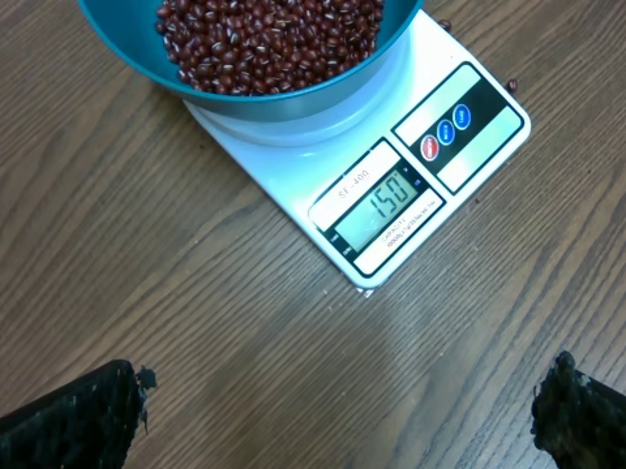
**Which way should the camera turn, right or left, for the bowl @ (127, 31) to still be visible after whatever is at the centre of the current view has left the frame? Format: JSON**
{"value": "left"}

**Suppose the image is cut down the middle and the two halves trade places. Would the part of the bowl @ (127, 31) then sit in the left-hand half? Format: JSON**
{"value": "no"}

